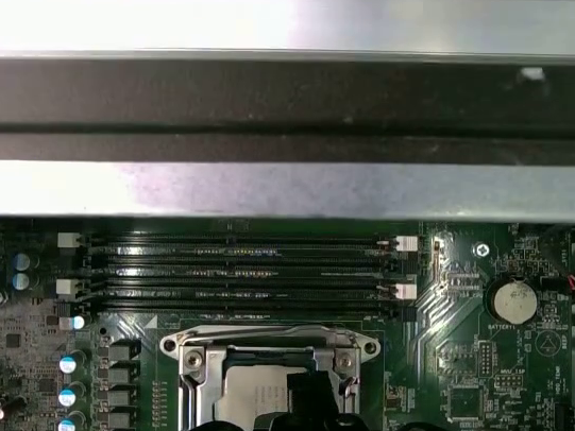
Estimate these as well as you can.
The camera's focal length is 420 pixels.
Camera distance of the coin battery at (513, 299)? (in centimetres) 19 cm
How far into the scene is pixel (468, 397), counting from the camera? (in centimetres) 20 cm
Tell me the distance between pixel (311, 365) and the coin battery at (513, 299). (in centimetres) 10 cm
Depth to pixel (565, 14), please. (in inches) 9 in
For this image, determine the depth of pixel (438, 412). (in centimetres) 20 cm
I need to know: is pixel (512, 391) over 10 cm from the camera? yep
